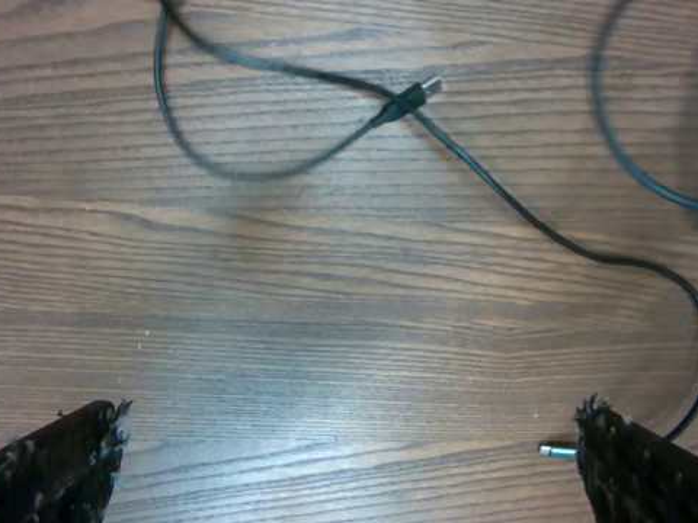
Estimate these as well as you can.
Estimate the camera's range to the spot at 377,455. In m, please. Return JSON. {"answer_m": 0.35}
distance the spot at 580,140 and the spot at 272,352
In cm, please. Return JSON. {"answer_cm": 26}
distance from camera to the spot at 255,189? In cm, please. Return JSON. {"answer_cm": 31}
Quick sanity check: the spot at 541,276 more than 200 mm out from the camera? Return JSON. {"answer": true}
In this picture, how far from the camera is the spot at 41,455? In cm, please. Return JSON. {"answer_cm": 7}
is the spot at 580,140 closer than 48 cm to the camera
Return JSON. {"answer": true}
